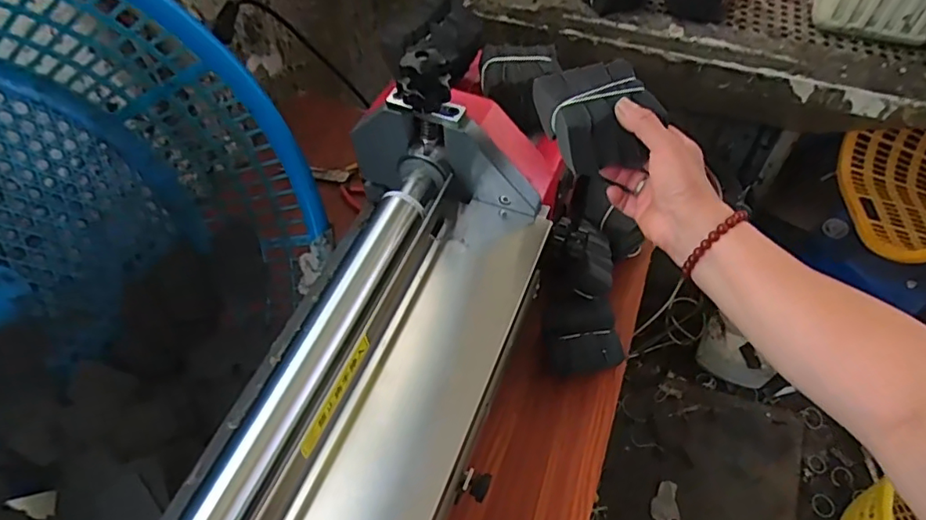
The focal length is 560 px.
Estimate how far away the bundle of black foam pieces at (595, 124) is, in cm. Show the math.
Endpoints: (537, 116), (667, 116)
Physical size ≈ 11.3 cm
Size in pixels = 667 - 537 = 130 px
Depth = focal length · physical size / size in pixels = 560 · 11.3 / 130 = 48.7 cm
